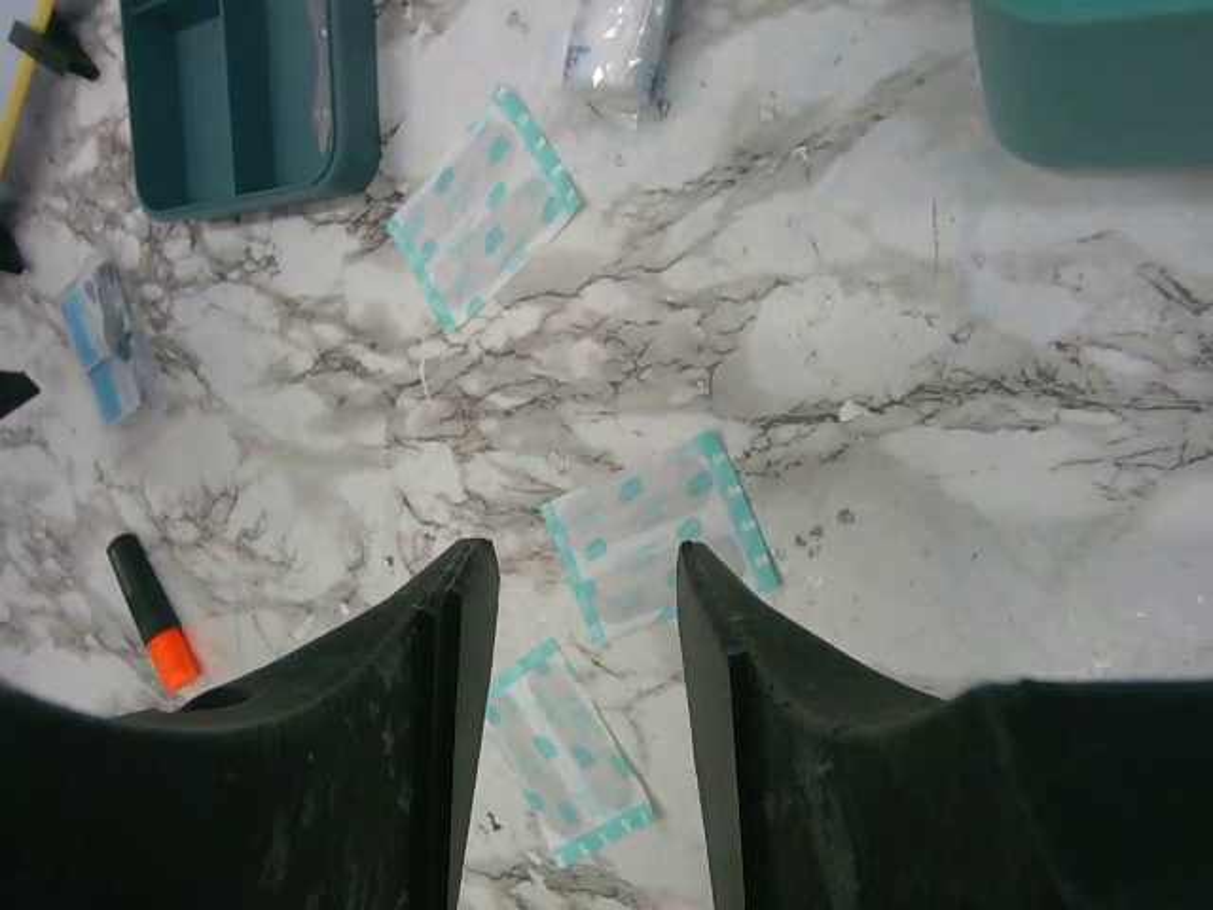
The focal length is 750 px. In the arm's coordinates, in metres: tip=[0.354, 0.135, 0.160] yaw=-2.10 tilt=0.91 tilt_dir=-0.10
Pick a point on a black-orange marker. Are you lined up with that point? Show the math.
Black-orange marker: at (158, 624)
Spot straight below the gripper: (784, 487)
Offset right in the picture ≈ -0.390 m
Offset up in the picture ≈ -0.096 m
Picture right, in the arm's axes = (cos(yaw), sin(yaw)) = (cos(-2.10), sin(-2.10)) = (-0.505, -0.863)
Picture up, in the arm's axes = (-sin(yaw), cos(yaw)) = (0.863, -0.505)
Move = offset right · picture right + offset up · picture up = -0.390 · (-0.505, -0.863) + (-0.096) · (0.863, -0.505) = (0.114, 0.385) m
New position = tip + move = (0.354, 0.135) + (0.114, 0.385) = (0.468, 0.520) m
Distance to move = √(0.114² + 0.385²) = 0.402 m
Lined up (within 0.02 m)? 0.402 ≥ 0.02, so no
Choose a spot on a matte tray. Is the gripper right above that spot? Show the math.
Matte tray: at (220, 71)
Spot straight below the gripper: (784, 487)
Offset right in the picture ≈ -0.299 m
Offset up in the picture ≈ 0.216 m
Picture right, in the arm's axes = (cos(yaw), sin(yaw)) = (cos(-2.10), sin(-2.10)) = (-0.505, -0.863)
Picture up, in the arm's axes = (-sin(yaw), cos(yaw)) = (0.863, -0.505)
Move = offset right · picture right + offset up · picture up = -0.299 · (-0.505, -0.863) + 0.216 · (0.863, -0.505) = (0.337, 0.149) m
New position = tip + move = (0.354, 0.135) + (0.337, 0.149) = (0.691, 0.284) m
Distance to move = √(0.337² + 0.149²) = 0.368 m
Lined up (within 0.02 m)? 0.368 ≥ 0.02, so no
